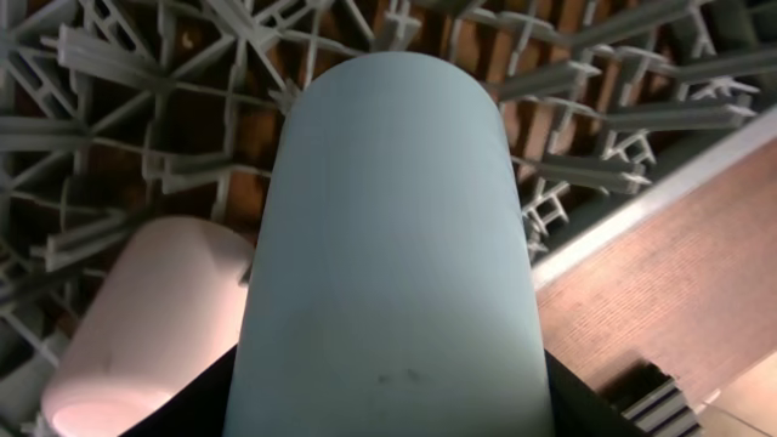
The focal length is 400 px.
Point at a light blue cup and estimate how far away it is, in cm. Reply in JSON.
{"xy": [395, 243], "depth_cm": 7.0}
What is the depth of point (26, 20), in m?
0.197
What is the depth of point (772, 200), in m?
0.289
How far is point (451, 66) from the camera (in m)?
0.100
